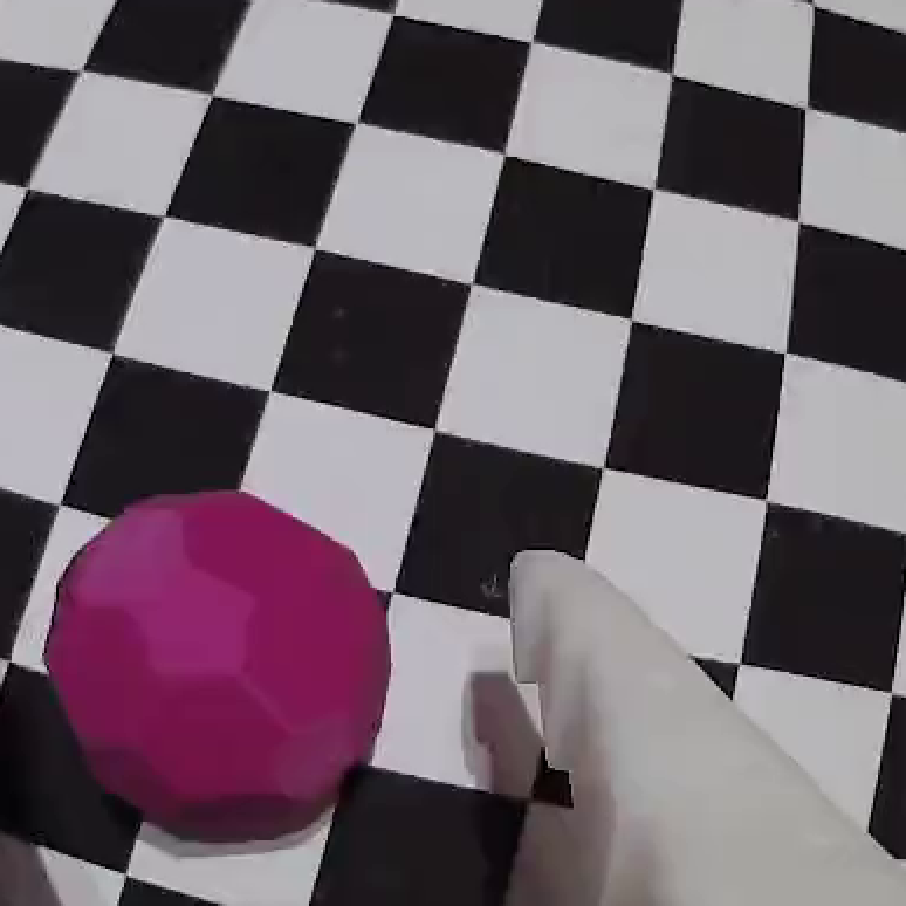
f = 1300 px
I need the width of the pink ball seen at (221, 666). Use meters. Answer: 0.032 m.
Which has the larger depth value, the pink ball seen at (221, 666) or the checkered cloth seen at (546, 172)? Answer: The checkered cloth.
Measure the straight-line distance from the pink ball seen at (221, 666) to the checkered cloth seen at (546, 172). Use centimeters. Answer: 8.6 cm.
